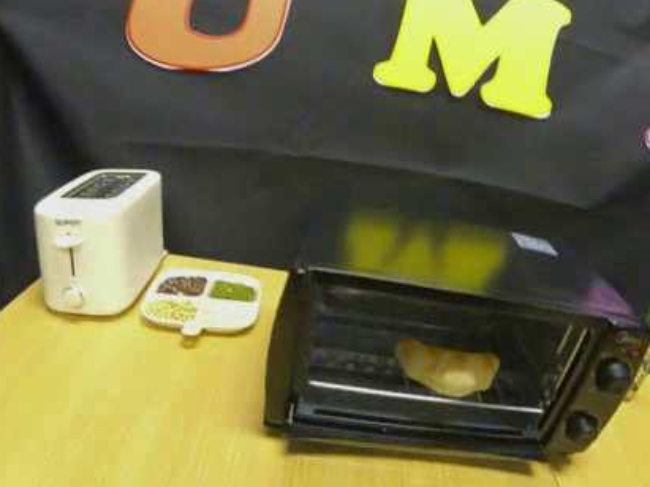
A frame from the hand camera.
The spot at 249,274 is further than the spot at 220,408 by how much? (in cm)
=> 30.4
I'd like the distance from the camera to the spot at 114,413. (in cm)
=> 43.5
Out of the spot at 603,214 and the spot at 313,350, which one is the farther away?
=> spot at 603,214
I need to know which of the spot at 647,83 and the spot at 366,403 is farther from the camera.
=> spot at 647,83
